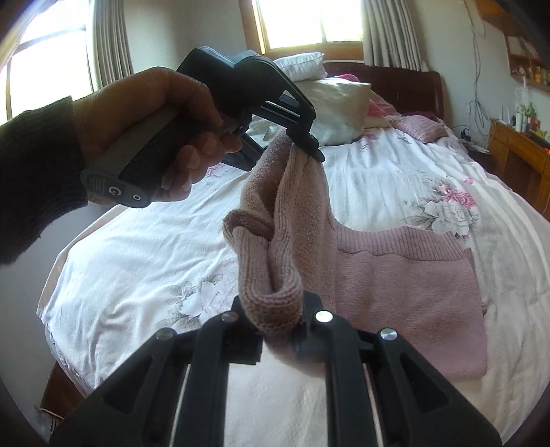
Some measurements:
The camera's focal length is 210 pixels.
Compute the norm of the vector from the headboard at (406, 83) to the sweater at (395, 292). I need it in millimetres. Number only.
1834
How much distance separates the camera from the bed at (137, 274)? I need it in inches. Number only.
14.5
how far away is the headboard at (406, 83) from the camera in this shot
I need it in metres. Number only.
1.207
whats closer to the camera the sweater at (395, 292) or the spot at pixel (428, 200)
sweater at (395, 292)
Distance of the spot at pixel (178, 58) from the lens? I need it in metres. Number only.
1.360
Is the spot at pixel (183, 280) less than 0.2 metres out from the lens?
no
